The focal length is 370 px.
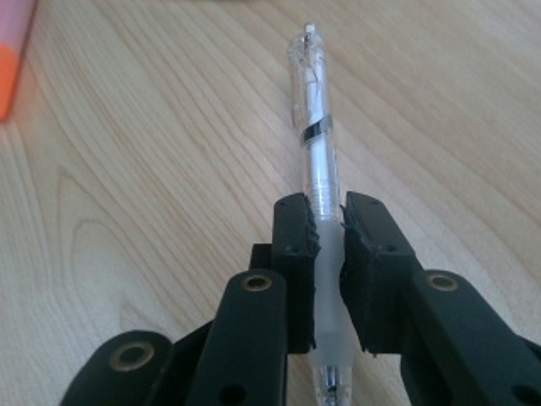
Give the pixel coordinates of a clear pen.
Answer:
(316, 144)

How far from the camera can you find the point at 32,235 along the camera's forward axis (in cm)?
15.5

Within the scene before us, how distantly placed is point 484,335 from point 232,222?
10.1 cm

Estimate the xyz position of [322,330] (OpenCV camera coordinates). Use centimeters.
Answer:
(1.2, 3.1, 8.7)

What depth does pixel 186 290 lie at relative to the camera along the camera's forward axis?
0.133m

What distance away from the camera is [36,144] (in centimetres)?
17.7

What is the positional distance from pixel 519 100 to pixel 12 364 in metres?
0.215

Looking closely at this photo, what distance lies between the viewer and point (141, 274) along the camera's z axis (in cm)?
13.9

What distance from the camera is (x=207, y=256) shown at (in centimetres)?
13.8

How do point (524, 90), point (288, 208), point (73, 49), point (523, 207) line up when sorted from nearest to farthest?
1. point (288, 208)
2. point (523, 207)
3. point (524, 90)
4. point (73, 49)

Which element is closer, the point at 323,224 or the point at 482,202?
the point at 323,224

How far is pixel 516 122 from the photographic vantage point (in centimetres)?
13.9

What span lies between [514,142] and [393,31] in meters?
0.077

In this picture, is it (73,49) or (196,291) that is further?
(73,49)

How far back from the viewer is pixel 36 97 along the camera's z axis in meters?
0.192

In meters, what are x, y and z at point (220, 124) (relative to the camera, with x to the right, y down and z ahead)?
(-0.022, -0.035, 0.164)

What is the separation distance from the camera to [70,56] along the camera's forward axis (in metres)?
0.201
